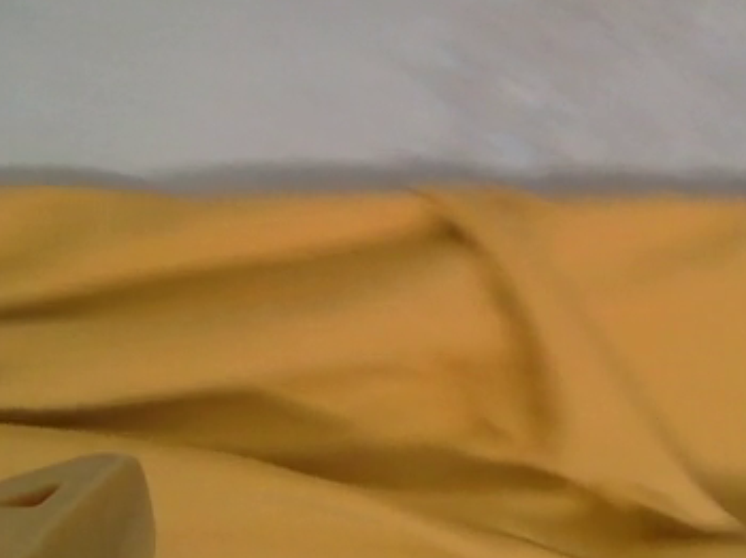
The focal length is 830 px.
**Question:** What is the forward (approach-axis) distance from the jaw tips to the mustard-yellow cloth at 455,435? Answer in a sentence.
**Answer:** For the fingertips to be even with the mustard-yellow cloth at 455,435, the arm must advance 11.2 centimetres.

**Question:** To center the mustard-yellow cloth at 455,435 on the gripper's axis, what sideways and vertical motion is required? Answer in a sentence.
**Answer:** The sideways and vertical offset from the gripper's axis to the mustard-yellow cloth at 455,435 is 0.2 centimetres right and 9.8 centimetres down.

